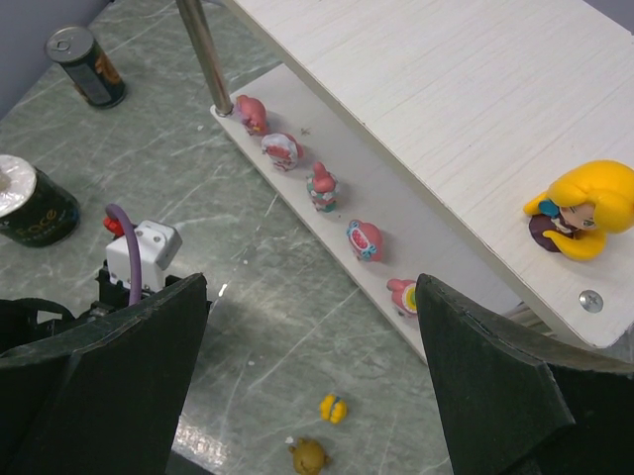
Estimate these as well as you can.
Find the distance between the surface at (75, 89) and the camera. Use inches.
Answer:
The depth of the surface at (75, 89) is 27.4 inches.
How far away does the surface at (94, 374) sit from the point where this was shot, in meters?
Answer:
The camera is separated from the surface at (94, 374) by 0.078 meters.
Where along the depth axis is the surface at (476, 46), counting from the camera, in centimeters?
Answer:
The depth of the surface at (476, 46) is 26.6 centimeters.
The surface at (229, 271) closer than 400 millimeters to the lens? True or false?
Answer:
false
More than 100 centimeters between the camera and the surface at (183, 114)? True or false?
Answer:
false
